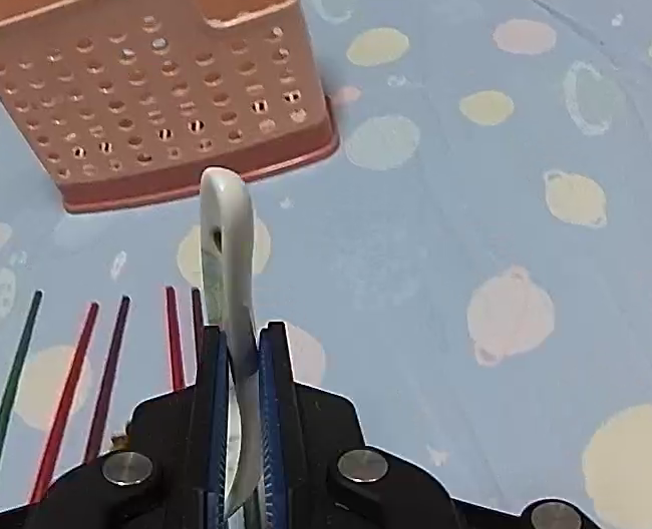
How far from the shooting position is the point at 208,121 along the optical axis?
333 millimetres

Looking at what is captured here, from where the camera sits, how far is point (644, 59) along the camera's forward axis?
363 mm

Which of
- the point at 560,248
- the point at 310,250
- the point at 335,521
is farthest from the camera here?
the point at 310,250

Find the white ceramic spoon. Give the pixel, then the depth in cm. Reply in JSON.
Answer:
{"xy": [227, 242], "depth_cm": 10.4}

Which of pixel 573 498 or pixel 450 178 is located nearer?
pixel 573 498

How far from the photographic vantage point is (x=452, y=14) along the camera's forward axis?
433 millimetres

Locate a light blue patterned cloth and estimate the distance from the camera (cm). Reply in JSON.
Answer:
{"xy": [593, 222], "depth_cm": 29.7}

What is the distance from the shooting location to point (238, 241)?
0.10 meters

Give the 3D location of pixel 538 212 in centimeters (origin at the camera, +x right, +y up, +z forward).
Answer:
(11.0, 2.4, 30.9)

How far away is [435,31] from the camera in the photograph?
423mm

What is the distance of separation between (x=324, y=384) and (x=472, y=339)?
69 millimetres

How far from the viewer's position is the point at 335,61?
42.4 centimetres

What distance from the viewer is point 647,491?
0.21 metres

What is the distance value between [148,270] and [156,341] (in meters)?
0.05

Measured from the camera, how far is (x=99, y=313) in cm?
32.6

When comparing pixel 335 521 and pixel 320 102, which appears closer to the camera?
pixel 335 521

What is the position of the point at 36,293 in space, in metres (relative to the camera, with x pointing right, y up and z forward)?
(-0.169, -0.020, 0.339)

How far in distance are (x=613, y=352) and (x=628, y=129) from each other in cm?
14.6

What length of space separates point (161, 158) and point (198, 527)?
0.30 meters
